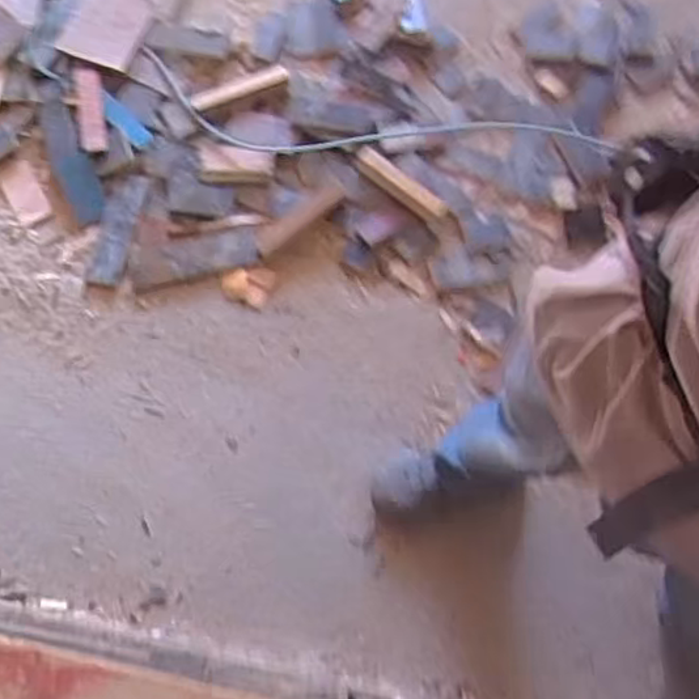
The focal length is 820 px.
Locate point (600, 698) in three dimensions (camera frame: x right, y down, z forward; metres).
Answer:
(0.404, 0.564, 1.368)

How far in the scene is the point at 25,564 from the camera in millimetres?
1489

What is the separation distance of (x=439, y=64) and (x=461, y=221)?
397mm

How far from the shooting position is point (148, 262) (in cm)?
167.8

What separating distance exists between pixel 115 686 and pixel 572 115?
1.527 meters

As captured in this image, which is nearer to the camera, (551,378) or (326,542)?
(551,378)

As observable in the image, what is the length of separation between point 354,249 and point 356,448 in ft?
1.363

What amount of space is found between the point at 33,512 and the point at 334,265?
0.757 metres

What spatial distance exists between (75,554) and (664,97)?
5.048 ft

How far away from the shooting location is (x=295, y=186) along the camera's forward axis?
67.43 inches

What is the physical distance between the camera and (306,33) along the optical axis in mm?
1906

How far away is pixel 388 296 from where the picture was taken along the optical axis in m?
1.664

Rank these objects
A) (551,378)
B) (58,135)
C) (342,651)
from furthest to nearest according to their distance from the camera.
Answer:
(58,135) > (342,651) > (551,378)

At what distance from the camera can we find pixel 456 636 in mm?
1432

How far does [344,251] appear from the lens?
169.5cm

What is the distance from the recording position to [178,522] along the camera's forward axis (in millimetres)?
1505

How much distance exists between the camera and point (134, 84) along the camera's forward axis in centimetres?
182.0

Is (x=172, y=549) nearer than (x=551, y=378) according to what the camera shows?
No

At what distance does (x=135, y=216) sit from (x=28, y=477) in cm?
57.3

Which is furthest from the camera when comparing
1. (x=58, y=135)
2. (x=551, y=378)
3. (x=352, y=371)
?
(x=58, y=135)

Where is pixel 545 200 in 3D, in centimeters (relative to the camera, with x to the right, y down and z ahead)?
(41.3, -31.6, 176.3)

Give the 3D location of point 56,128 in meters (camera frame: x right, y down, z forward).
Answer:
(-0.652, -0.491, 1.790)

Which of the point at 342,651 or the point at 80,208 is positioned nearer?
the point at 342,651
